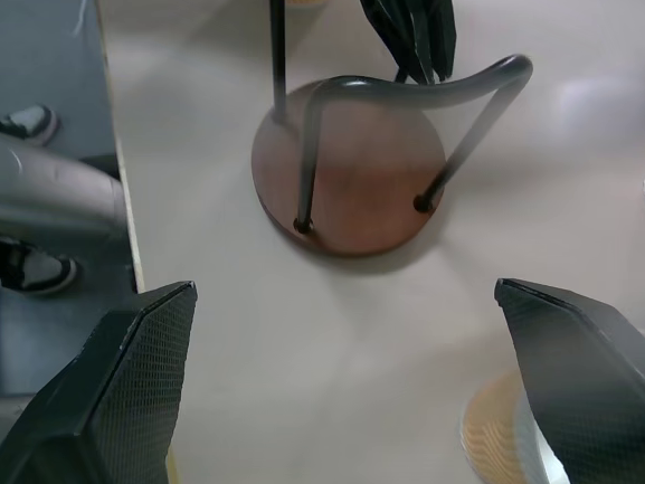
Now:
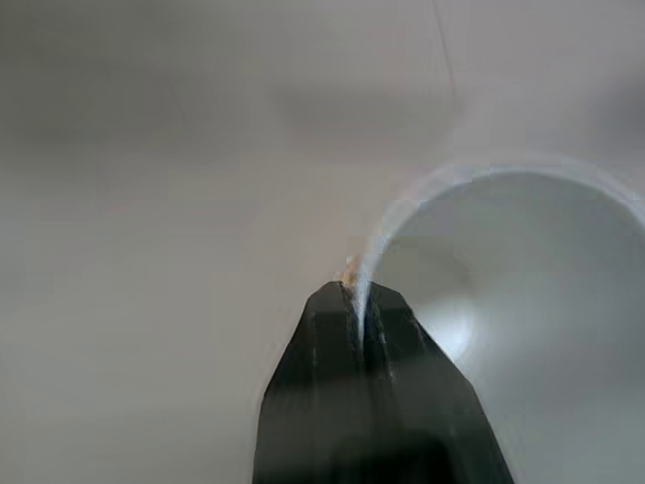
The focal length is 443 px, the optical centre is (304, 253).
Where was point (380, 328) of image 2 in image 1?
on the gripper
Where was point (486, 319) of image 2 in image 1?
out of view
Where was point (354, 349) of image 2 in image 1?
on the gripper
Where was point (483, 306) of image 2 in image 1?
out of view
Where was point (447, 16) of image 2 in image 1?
out of view
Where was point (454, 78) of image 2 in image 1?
out of view
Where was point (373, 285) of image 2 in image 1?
on the gripper
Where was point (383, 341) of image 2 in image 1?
on the gripper
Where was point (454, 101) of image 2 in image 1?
out of view
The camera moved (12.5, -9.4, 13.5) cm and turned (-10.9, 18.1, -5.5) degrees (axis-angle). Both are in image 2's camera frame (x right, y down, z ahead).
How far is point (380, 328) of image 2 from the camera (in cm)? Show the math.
Match in image 1: it moves with the camera, so can't triangulate
Depth by eye ≈ 7.1 cm
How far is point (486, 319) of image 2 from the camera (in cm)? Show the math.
Match in image 1: out of view, so can't triangulate
Depth by eye ≈ 13.7 cm
